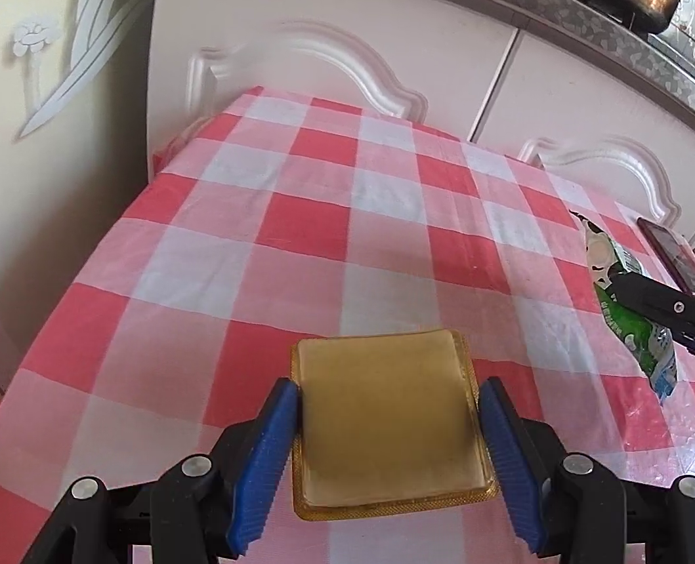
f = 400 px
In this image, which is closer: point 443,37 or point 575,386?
Point 575,386.
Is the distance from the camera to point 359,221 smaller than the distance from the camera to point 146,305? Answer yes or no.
No.
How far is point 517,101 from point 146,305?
41.0 cm.
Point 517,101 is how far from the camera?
38.8 cm.
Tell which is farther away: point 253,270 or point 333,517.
Point 253,270.
